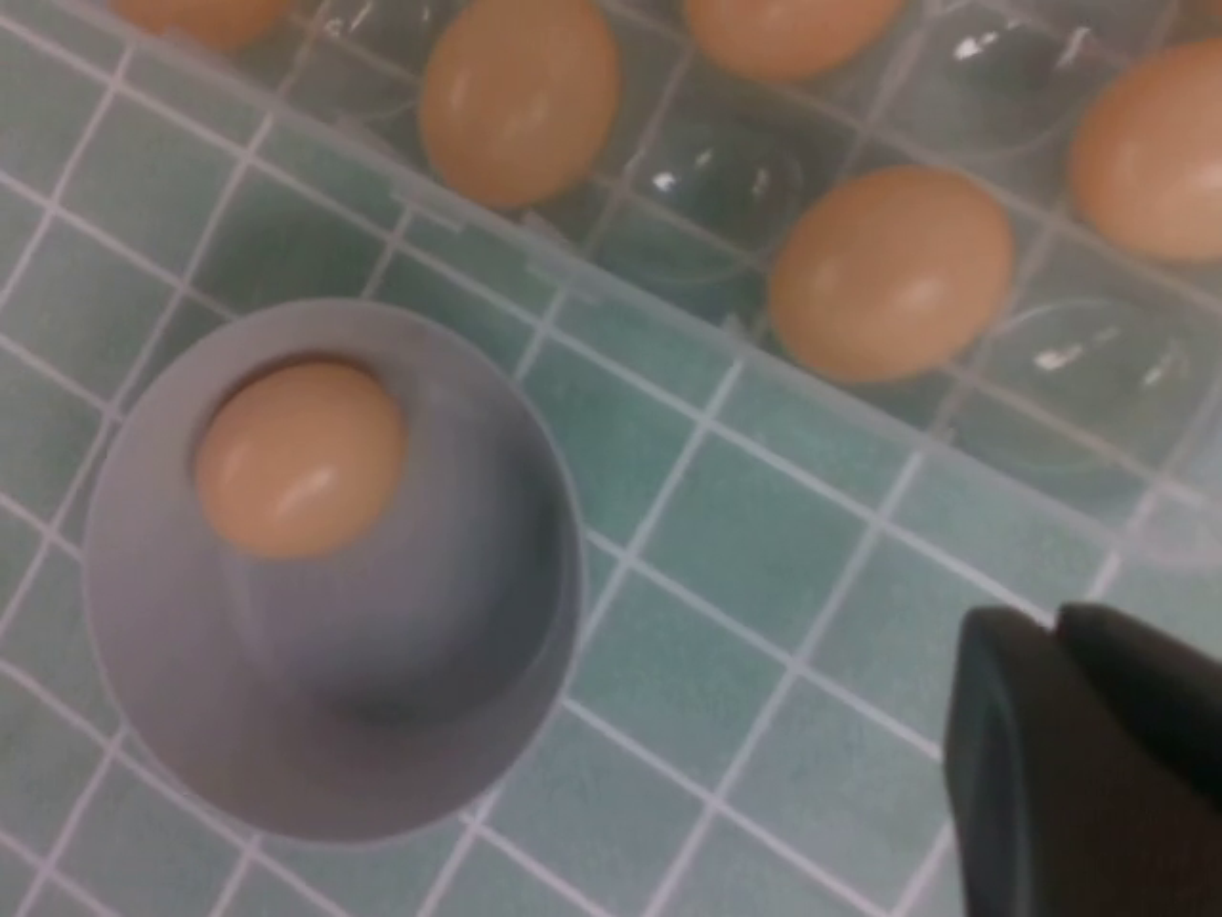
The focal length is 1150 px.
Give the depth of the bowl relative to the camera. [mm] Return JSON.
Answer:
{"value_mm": 306}
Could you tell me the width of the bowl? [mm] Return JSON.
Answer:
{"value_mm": 120}
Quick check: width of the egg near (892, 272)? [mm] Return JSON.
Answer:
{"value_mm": 52}
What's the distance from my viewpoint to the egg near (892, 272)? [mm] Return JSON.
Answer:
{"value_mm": 244}
